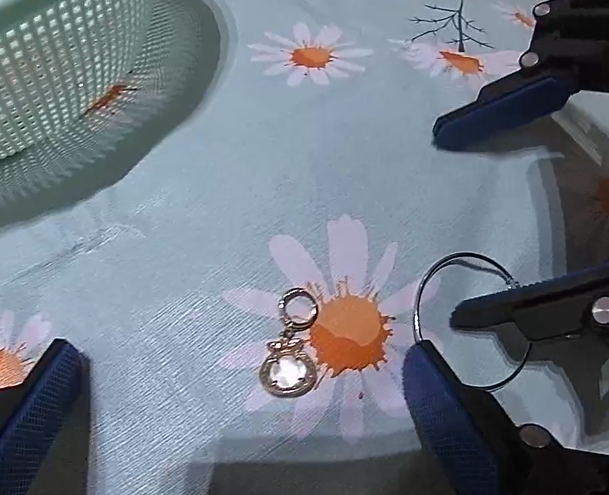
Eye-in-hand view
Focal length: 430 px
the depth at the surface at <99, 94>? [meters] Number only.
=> 0.158
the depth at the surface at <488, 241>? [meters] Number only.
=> 0.134
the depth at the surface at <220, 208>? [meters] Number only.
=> 0.137
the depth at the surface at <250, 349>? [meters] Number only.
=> 0.112
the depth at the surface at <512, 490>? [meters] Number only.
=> 0.065
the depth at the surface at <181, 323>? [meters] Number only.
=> 0.115
